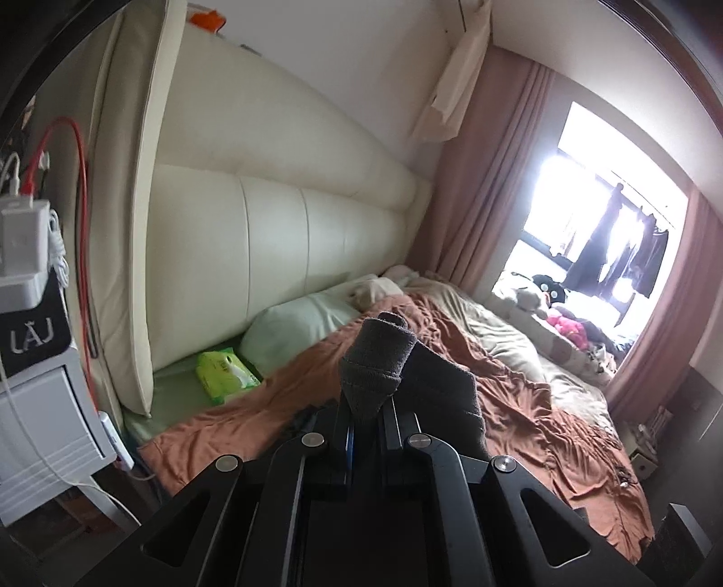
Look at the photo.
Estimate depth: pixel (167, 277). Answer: Roughly 36.2 centimeters
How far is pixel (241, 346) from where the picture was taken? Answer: Roughly 60.5 centimeters
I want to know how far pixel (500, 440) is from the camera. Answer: Roughly 70.6 centimeters
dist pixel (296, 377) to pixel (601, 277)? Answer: Roughly 242.3 centimeters
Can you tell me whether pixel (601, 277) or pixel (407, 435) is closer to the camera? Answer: Pixel (407, 435)
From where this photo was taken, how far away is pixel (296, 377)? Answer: Roughly 56.1 centimeters
